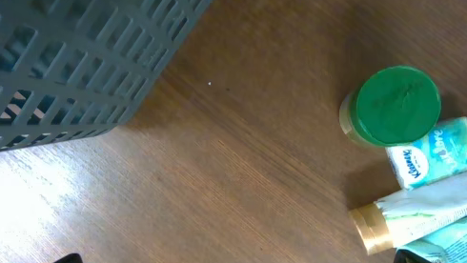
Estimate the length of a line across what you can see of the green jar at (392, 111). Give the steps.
Physical size ≈ 6.2 cm
Edge pixels: (367, 81), (416, 139)
Size in the image = √((416 − 367)² + (139 − 81)²) = 76 px
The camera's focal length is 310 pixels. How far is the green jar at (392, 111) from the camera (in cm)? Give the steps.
Depth = focal length × physical size ÷ size in the image = 310 × 6.2 ÷ 76 = 25.3 cm
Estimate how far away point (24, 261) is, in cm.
40.5
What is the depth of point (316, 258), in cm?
34.9
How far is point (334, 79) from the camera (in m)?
0.340
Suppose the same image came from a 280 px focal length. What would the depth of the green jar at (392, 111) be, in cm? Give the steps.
Depth = focal length × physical size ÷ size in the image = 280 × 6.2 ÷ 76 = 22.8 cm
